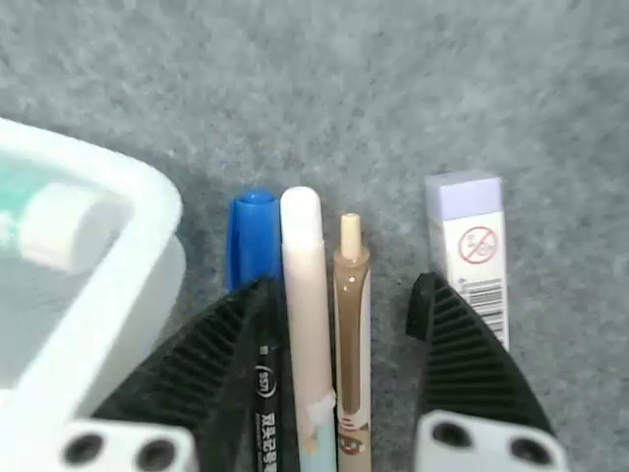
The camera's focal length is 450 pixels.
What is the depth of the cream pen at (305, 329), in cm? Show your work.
Physical size ≈ 1.1 cm
Edges: (289, 330), (329, 328)
Size in the image = √((329 - 289)² + (330 - 328)²) = 40 px
Distance from the camera = focal length · physical size / size in the image = 450 · 1.1 / 40 = 12.4 cm
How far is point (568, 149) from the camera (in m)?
0.115
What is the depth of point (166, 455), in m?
0.072
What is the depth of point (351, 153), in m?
0.116
